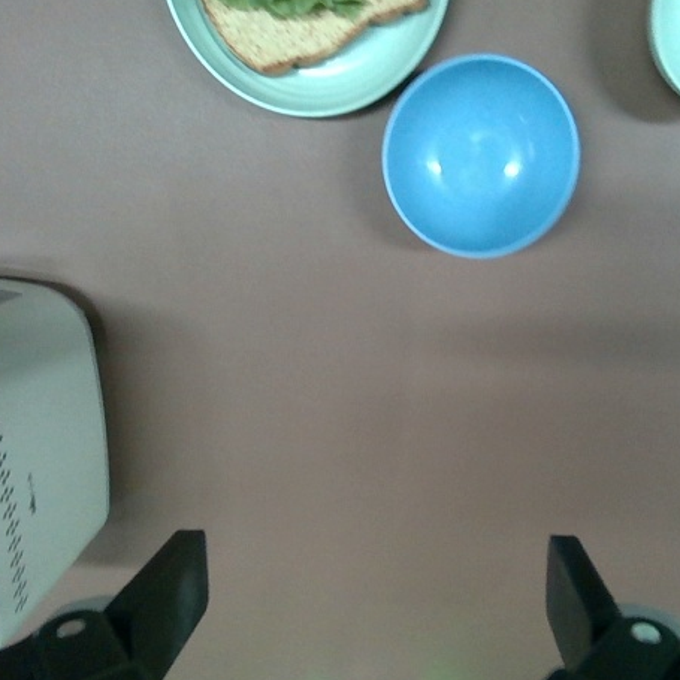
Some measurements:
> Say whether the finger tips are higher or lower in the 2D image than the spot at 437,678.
higher
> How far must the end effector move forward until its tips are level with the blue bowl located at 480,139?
29.5 centimetres
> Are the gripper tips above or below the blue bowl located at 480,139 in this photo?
below
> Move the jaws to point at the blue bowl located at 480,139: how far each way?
right: 6.0 centimetres; up: 19.6 centimetres
